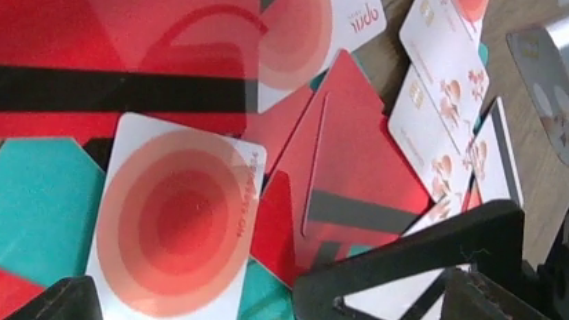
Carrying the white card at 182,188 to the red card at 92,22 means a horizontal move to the left in the frame.
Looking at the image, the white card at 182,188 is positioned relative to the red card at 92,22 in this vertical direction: down.
